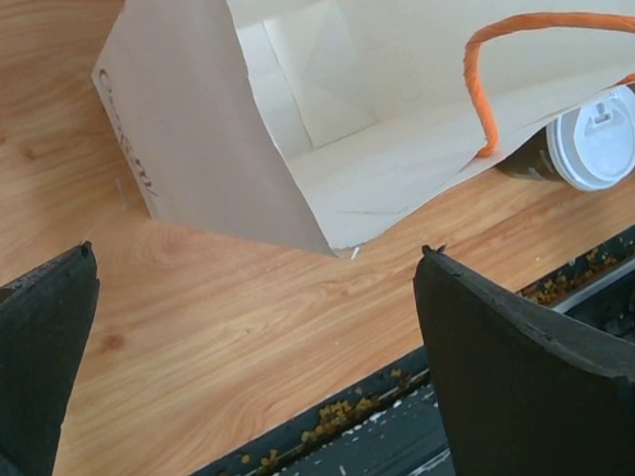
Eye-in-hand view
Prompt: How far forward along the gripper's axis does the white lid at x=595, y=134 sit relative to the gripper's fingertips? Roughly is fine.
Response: approx. 22 cm

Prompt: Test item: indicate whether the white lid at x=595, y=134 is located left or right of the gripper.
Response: right

